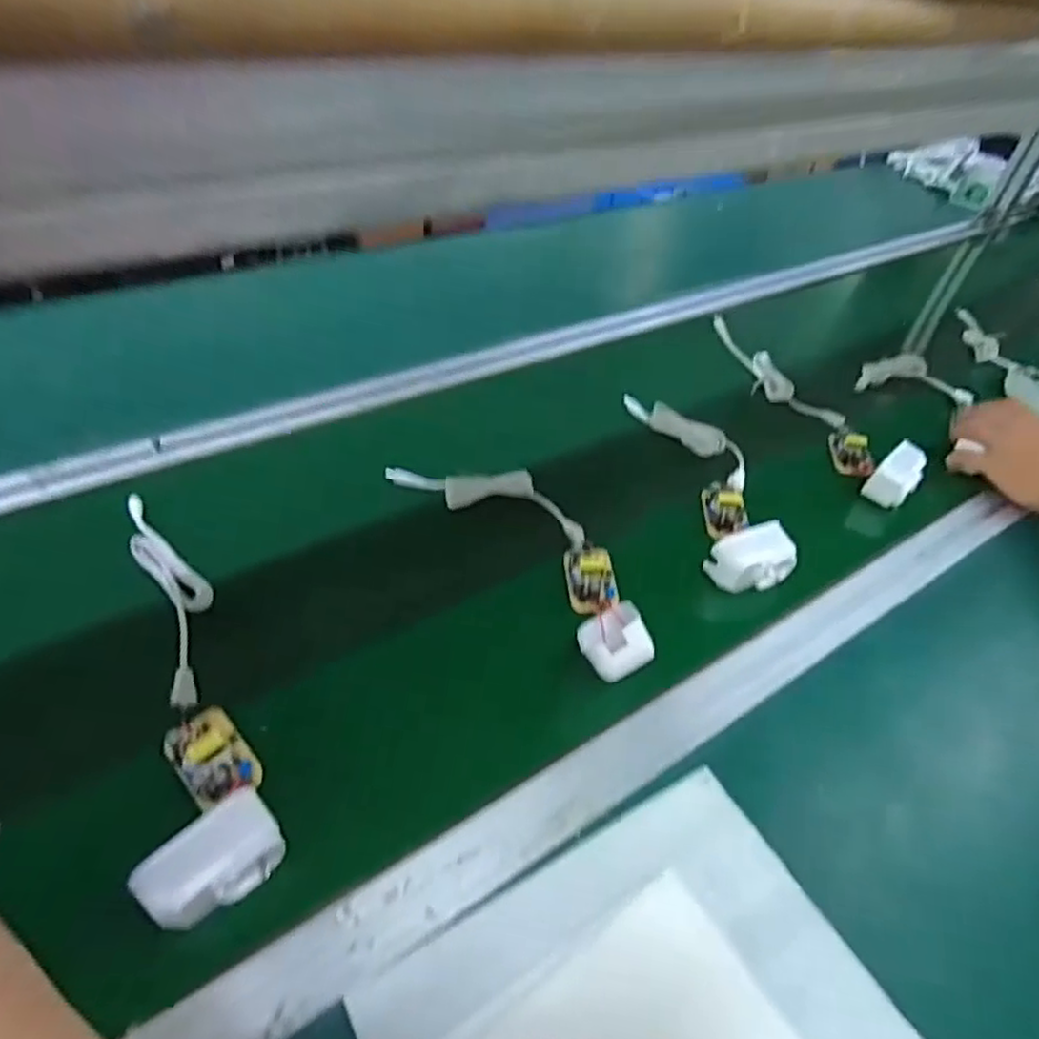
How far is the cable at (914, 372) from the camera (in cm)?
85.0
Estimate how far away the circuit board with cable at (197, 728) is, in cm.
47.4
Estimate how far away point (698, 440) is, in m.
0.669
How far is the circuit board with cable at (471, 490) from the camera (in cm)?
59.1
